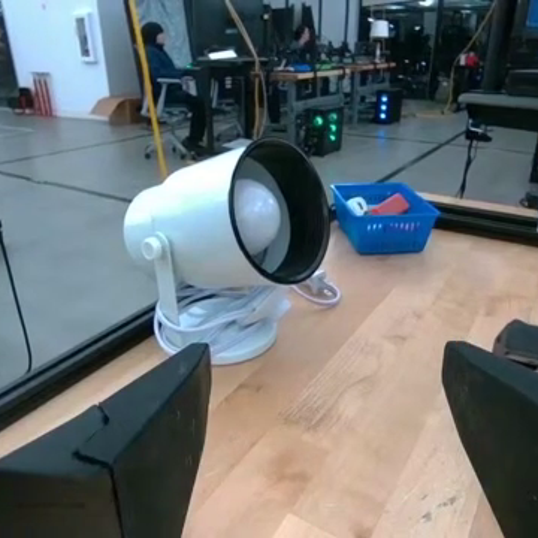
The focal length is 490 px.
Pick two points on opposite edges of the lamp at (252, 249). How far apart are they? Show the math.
True span ~ 14.2 cm
Edges: (158, 281), (328, 225)
Apparent span = sqrt((328 - 158)**2 + (281 - 225)**2) = 179 px
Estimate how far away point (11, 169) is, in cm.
424.3
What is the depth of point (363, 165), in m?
4.056
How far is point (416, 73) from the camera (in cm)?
501.7
